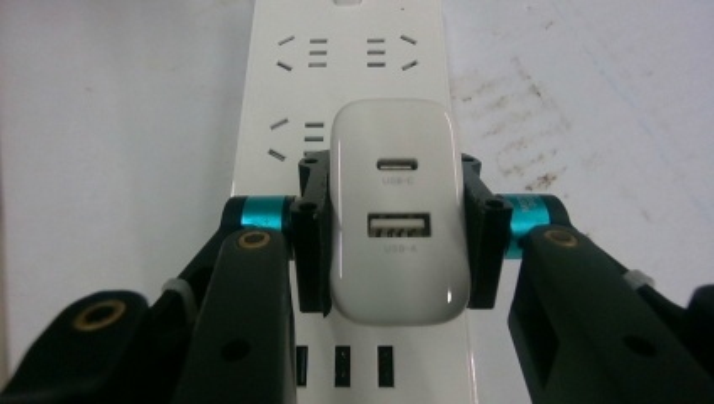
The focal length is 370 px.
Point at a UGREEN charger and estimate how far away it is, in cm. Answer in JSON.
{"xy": [399, 275], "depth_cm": 8.9}
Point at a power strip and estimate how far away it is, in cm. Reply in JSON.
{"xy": [337, 54], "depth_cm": 15.8}
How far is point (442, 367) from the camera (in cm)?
11.9
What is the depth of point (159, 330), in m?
0.06
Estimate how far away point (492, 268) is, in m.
0.09
